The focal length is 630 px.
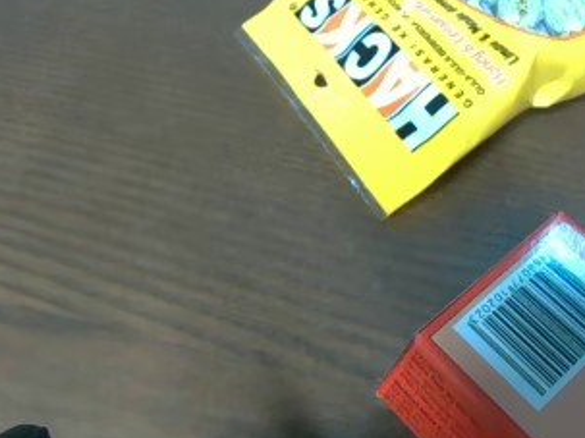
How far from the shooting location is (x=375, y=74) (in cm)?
23.1

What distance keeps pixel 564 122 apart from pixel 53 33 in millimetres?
225

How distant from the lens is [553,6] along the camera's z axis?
9.58 inches

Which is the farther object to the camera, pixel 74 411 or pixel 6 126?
pixel 6 126

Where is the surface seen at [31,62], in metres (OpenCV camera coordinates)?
(-0.112, -0.068, 0.282)

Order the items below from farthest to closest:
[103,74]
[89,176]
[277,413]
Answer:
1. [103,74]
2. [89,176]
3. [277,413]

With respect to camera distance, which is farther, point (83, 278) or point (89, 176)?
point (89, 176)

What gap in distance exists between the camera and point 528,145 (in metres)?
0.237

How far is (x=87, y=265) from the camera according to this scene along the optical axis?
0.733 feet

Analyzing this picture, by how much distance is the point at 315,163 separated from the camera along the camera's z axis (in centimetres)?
24.0

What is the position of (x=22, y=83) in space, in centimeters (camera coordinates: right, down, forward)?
(-11.4, -5.7, 27.6)

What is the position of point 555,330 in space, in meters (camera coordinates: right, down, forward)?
(0.066, 0.028, 0.152)

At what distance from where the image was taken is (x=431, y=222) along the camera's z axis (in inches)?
8.72

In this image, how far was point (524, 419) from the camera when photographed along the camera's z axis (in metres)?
0.142

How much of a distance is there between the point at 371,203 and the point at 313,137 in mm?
38

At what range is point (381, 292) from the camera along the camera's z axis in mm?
208

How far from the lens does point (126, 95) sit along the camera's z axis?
267 millimetres

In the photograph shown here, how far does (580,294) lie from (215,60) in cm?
18.2

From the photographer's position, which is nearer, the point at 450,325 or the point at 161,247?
the point at 450,325

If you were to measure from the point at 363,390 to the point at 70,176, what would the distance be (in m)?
0.138

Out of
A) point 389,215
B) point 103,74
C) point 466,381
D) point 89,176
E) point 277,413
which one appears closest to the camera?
point 466,381

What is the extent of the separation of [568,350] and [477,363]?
23mm

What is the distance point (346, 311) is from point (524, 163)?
0.091 meters
